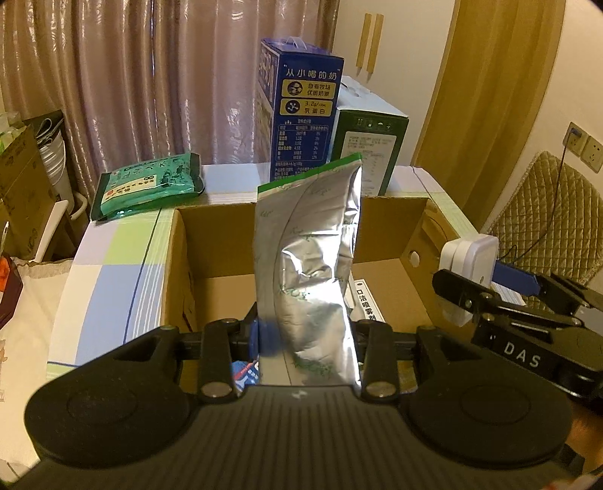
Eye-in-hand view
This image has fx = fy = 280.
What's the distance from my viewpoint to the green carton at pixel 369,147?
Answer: The green carton at pixel 369,147 appears at a camera distance of 0.44 meters.
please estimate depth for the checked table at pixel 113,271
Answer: The camera's distance to the checked table at pixel 113,271 comes out to 0.37 meters.
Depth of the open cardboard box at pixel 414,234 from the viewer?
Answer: The open cardboard box at pixel 414,234 lies at roughly 0.41 meters from the camera.
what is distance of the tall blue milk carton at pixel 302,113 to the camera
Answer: The range from the camera to the tall blue milk carton at pixel 302,113 is 0.38 meters.
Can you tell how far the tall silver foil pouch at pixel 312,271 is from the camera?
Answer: Seen from the camera, the tall silver foil pouch at pixel 312,271 lies at a depth of 0.11 meters.
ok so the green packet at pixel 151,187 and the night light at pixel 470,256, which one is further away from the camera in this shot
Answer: Between the green packet at pixel 151,187 and the night light at pixel 470,256, the one lying at greater depth is the green packet.
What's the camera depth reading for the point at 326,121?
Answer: The z-distance from the camera to the point at 326,121 is 0.40 meters.
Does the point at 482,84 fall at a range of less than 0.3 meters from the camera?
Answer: No
